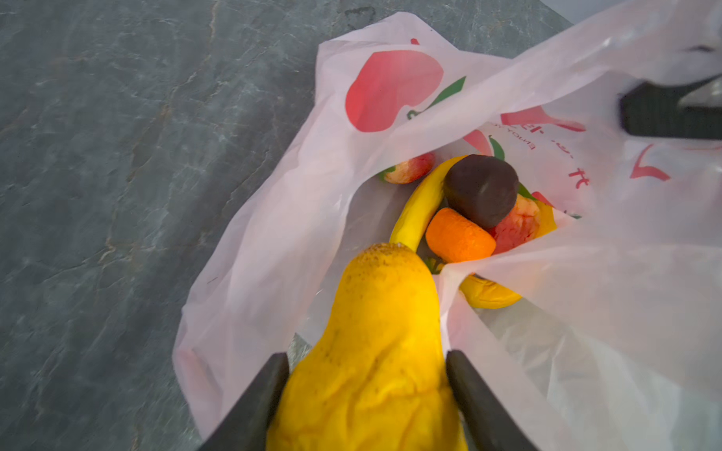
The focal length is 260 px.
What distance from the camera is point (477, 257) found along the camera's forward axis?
217 mm

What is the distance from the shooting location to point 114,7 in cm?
26.0

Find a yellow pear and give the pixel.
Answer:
[384,313]

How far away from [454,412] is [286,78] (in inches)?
12.00

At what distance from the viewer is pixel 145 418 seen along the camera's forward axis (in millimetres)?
192

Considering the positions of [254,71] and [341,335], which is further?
[254,71]

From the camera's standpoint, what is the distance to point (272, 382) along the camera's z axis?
7.1cm

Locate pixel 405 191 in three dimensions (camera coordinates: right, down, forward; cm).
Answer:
(4.7, -3.4, 27.7)

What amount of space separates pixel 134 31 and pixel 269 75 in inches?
5.31

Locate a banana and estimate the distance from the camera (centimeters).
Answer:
(419,206), 23.5 centimeters

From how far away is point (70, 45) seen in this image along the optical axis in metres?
0.243

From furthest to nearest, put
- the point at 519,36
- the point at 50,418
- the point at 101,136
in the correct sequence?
1. the point at 519,36
2. the point at 101,136
3. the point at 50,418

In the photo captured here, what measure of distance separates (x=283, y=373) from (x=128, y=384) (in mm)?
200

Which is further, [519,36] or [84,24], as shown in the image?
[519,36]

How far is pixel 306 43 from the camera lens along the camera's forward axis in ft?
0.976

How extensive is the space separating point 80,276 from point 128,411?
10.2 cm

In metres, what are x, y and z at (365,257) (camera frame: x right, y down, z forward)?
(0.001, 0.011, 0.095)

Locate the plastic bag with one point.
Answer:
(273,252)

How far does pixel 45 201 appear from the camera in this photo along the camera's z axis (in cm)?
21.0

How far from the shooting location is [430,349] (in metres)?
0.081
